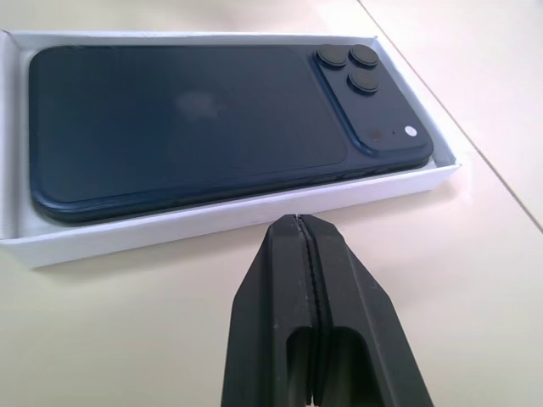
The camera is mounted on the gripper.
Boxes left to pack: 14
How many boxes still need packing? 14 boxes
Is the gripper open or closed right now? The gripper is closed, with its two fingers pressed together.
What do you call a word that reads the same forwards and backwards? A palindrome
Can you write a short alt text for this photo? A dark blue phone lies face down in an open white box on a pale surface, with a black gripper in front.
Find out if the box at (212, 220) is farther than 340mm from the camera no
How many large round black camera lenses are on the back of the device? Three lenses
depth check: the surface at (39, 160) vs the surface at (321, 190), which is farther the surface at (321, 190)
